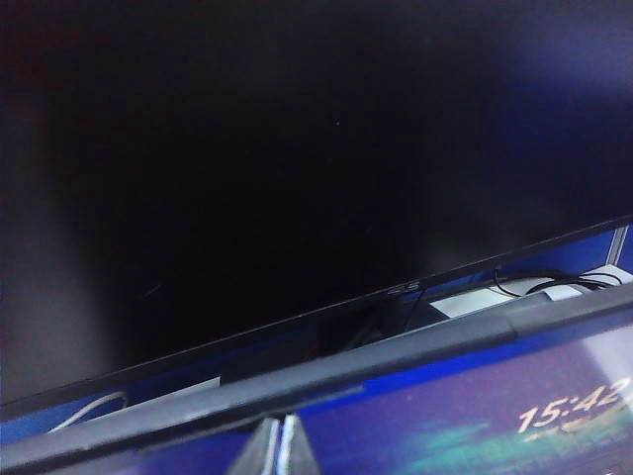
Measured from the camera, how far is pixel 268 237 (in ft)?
0.889

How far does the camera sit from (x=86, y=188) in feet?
0.712

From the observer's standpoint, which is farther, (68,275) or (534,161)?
(534,161)

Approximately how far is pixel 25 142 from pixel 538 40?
11.53 inches

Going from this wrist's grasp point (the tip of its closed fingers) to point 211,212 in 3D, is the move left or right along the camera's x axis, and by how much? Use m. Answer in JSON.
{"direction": "left", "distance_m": 0.054}

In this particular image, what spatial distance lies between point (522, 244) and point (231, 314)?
0.243 m

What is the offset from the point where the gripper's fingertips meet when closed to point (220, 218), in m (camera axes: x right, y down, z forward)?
(-0.050, -0.049, 0.157)

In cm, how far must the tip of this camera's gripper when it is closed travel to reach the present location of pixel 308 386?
1.5

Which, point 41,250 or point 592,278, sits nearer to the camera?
point 41,250

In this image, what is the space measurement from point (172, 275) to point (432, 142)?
179 millimetres

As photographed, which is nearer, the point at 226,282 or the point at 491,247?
the point at 226,282

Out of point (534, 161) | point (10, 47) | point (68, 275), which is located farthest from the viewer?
point (534, 161)

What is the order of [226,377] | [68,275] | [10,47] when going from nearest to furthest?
[10,47] < [68,275] < [226,377]

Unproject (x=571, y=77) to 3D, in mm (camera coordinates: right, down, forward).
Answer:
(170, -111, 312)

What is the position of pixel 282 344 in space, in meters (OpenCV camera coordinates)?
(-0.043, 0.107, 0.453)

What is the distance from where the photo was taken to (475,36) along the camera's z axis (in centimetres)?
26.5

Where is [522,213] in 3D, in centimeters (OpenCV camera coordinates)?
(15.5, -2.0, 35.4)

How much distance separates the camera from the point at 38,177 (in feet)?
0.679

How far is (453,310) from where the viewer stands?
54.7 centimetres

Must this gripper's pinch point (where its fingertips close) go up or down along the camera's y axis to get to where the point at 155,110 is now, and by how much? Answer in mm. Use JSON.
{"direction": "up", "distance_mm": 99}

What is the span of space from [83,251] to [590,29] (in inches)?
13.43

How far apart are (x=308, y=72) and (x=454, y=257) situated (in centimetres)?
18.6

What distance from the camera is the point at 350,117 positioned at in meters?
0.256

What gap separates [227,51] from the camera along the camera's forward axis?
215 mm

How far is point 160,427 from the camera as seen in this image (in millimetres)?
97

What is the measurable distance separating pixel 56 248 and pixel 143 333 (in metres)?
0.071

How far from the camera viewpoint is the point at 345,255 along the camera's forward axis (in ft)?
0.990
